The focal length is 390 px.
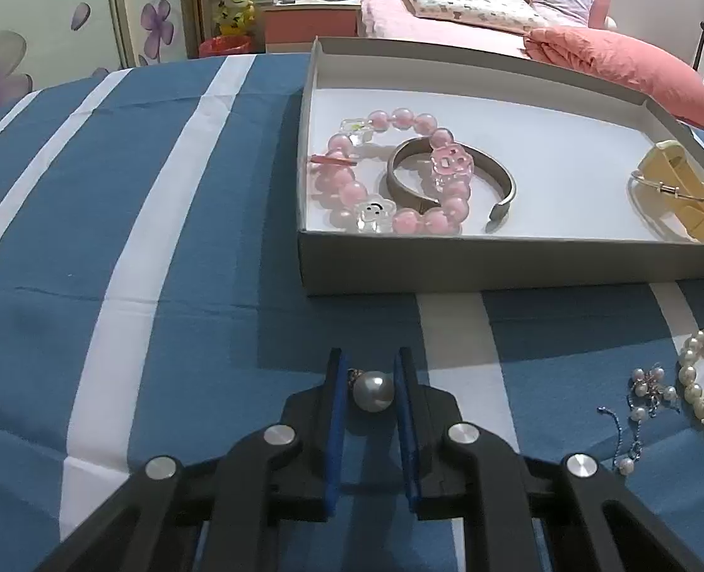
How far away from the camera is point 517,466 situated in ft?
0.22

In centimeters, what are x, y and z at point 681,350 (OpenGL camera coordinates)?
(16.0, -3.5, -13.6)

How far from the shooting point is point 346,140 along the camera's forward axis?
0.626 feet

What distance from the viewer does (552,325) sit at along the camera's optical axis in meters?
0.15

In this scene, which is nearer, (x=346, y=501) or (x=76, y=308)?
(x=346, y=501)

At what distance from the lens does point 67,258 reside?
6.06 inches

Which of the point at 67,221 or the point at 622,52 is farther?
the point at 622,52

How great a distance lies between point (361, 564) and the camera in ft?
0.30

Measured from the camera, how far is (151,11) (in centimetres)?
112.7

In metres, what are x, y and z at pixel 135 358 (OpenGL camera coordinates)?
(-0.082, -0.028, -0.128)

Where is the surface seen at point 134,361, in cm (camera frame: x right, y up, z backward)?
(-8.2, -2.9, -12.7)

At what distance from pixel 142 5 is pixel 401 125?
156.1 cm

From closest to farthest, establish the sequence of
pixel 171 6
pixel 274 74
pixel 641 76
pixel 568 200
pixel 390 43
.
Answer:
pixel 568 200
pixel 390 43
pixel 274 74
pixel 641 76
pixel 171 6

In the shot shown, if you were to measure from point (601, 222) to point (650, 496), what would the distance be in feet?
0.50

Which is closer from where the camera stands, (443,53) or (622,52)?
(443,53)

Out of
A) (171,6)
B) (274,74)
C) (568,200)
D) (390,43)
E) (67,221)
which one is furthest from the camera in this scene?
(171,6)

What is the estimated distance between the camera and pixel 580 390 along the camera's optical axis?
0.13 m

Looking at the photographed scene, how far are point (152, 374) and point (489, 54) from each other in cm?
31.3

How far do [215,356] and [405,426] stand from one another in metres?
0.08

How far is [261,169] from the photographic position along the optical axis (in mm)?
197

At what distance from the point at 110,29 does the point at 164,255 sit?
1.37 meters

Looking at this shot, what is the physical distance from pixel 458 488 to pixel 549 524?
0.91 inches

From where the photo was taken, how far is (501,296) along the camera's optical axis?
154mm
